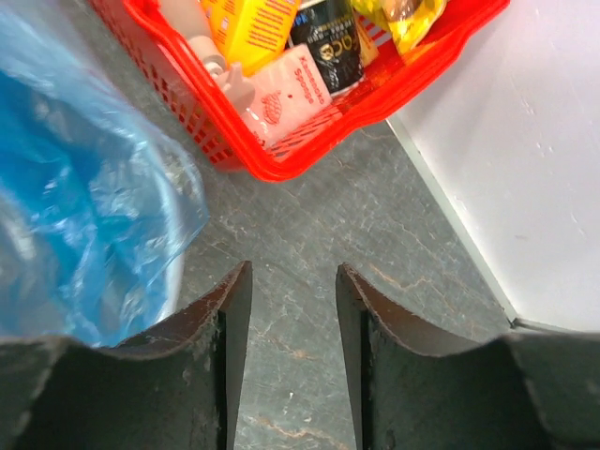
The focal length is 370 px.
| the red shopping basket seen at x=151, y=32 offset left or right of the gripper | 0.087 m left |
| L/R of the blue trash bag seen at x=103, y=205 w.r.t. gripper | Left |
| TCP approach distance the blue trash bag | 0.061 m |
